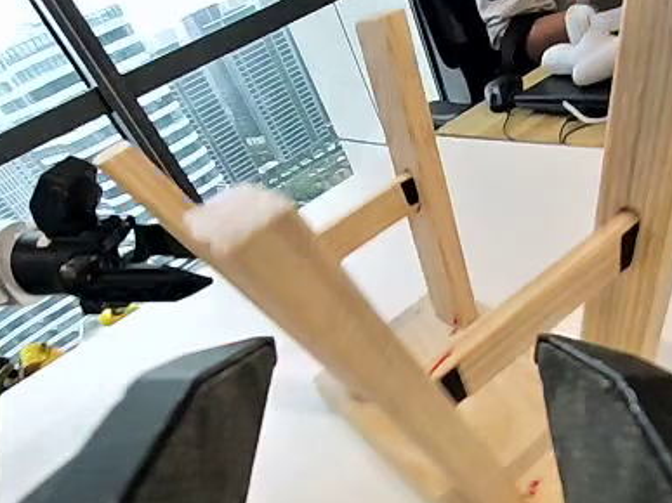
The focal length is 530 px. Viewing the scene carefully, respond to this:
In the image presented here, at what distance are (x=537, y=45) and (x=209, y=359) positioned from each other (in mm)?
1234

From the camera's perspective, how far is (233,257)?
0.441 feet

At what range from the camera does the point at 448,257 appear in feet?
1.140

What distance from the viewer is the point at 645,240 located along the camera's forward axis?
206 mm

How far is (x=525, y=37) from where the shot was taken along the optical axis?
1.158 metres

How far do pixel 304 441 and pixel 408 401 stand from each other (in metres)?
0.231

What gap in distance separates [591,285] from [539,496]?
0.118 meters

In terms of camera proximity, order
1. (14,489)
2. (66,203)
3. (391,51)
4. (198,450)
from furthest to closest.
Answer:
1. (14,489)
2. (66,203)
3. (391,51)
4. (198,450)

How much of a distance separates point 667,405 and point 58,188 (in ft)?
1.195

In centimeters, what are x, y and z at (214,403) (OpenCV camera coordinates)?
(-1.7, 2.2, 7.6)

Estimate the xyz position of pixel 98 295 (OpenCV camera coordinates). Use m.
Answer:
(-0.152, 0.030, 0.364)

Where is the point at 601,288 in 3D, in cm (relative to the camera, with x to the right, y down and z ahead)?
(11.2, 1.5, 21.0)

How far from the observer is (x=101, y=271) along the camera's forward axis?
36.4 centimetres

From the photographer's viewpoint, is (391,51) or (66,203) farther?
(66,203)

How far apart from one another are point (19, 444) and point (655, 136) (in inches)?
25.12

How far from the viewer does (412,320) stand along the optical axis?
422 millimetres

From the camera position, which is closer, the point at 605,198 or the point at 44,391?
the point at 605,198

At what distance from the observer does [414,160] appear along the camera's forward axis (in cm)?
31.6

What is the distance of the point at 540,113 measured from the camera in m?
0.760

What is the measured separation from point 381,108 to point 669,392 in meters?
0.277

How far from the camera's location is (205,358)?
8.5 cm

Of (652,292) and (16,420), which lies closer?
(652,292)

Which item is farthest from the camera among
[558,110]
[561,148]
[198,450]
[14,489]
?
[558,110]
